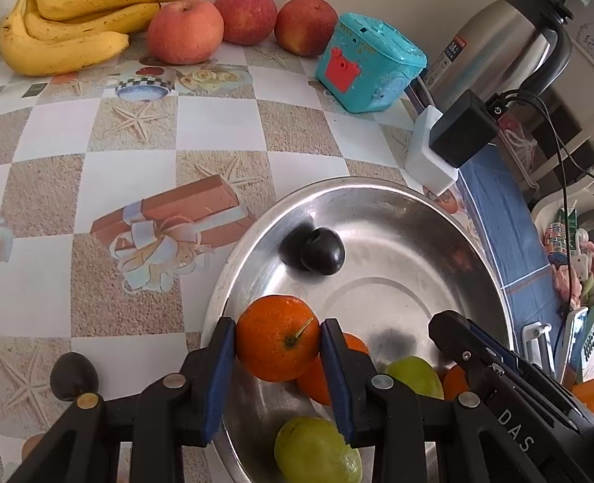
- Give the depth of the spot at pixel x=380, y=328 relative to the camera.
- 187 millimetres
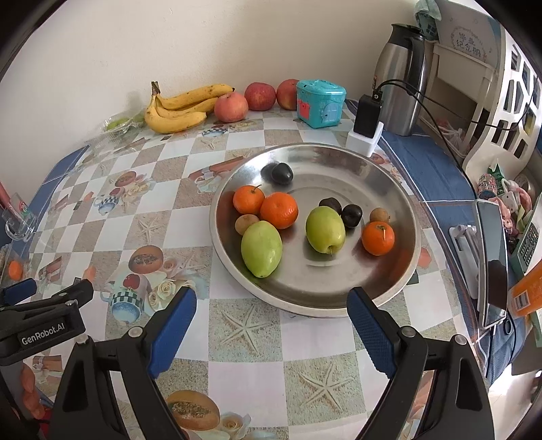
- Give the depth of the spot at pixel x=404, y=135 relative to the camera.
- 365 millimetres
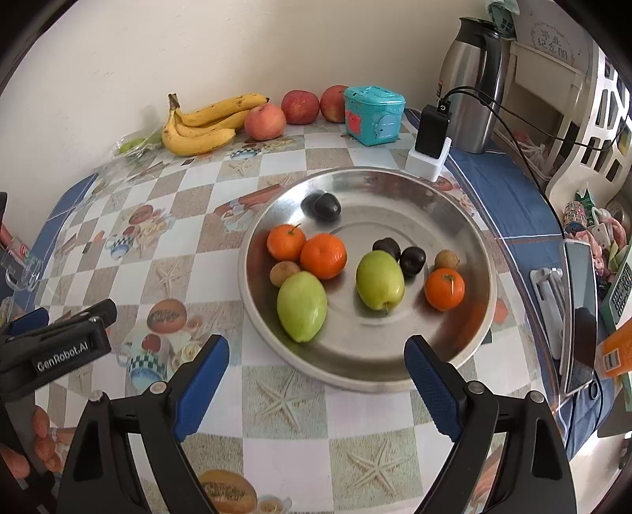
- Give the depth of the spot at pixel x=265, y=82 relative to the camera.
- 387 millimetres
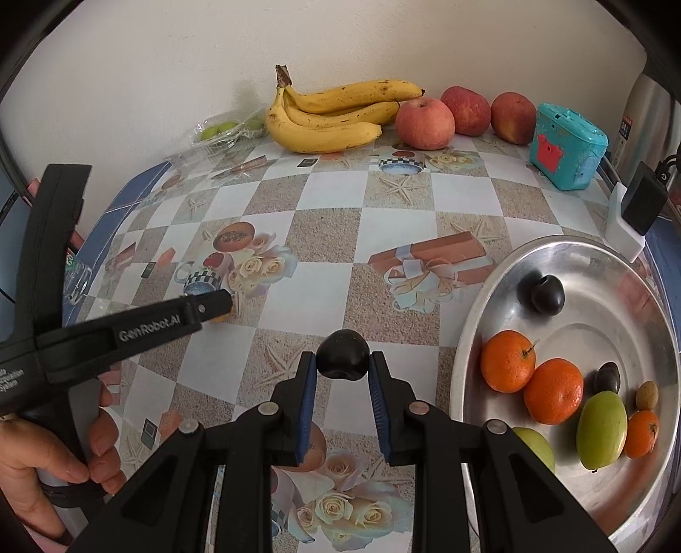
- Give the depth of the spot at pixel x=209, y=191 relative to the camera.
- 314 millimetres
